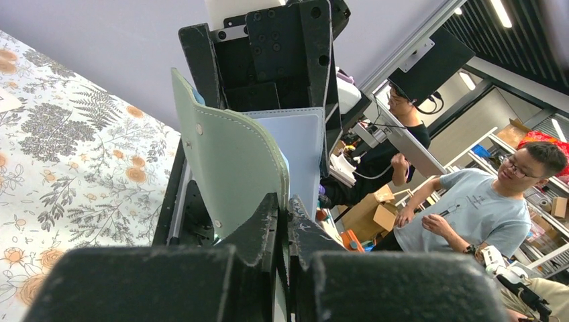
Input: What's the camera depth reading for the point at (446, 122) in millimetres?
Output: 4464
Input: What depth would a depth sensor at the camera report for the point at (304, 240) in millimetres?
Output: 85
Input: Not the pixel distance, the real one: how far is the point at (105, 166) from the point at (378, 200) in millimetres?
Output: 2965
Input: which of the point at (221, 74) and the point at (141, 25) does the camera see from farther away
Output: point at (141, 25)
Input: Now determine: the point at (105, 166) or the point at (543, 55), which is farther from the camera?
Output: point at (543, 55)
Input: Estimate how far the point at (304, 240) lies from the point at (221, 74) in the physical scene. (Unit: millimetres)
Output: 166
